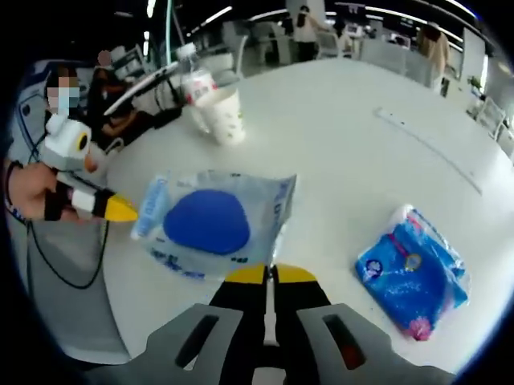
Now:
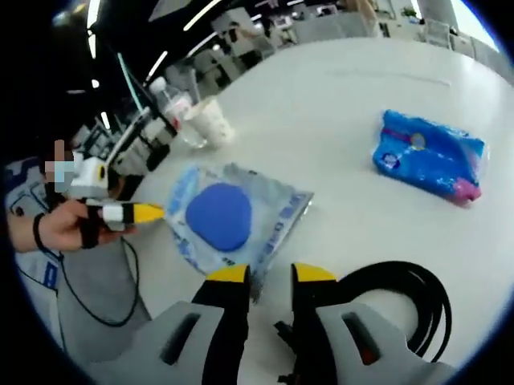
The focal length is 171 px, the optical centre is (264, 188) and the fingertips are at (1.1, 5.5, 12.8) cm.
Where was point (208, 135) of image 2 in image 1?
[214, 129]
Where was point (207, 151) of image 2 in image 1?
[210, 142]
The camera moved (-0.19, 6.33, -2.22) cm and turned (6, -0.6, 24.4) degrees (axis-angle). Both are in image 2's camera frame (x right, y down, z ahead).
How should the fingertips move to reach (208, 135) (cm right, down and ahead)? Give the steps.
In image 1: (214, 129)
Lens distortion: small
Without the rotation = (214, 129) rotated by (-6, 0.6, -24.4) degrees = (201, 173)
Disparity in y = 173 − 135 = 38 px
Pixels from centre = 173 − 188 = -15 px
Depth = (focal length × move down − pixels from centre × move ahead) / disparity = (171 × 6.33 − (-15) × (-2.22)) / 38 = (1082.43 − 33.3) / 38 = 1049.13 / 38 = 27.6 cm
Right of the camera ≈ -9.8 cm
Down from the camera ≈ -9.2 cm
From the fingertips = (right, down, depth) − fingertips = (-9.8, -9.2, 27.6) − (1.1, 5.5, 12.8) = (-10.9, -14.7, 14.8) cm
Is that point where the fingertips would close? no
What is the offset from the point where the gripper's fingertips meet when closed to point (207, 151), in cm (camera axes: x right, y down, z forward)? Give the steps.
In image 1: (210, 142)
Lens distortion: small
Without the rotation = (210, 142) rotated by (-6, 0.6, -24.4) degrees = (203, 186)
Disparity in y = 186 − 151 = 35 px
Pixels from centre = 186 − 188 = -2 px
Depth = (focal length × move down − pixels from centre × move ahead) / disparity = (171 × 6.33 − (-2) × (-2.22)) / 35 = (1082.43 − 4.44) / 35 = 1077.99 / 35 = 30.8 cm
Right of the camera ≈ -11.0 cm
Down from the camera ≈ -7.1 cm
From the fingertips = (right, down, depth) − fingertips = (-11.0, -7.1, 30.8) − (1.1, 5.5, 12.8) = (-12.1, -12.6, 18.0) cm
Is that point where the fingertips would close? no
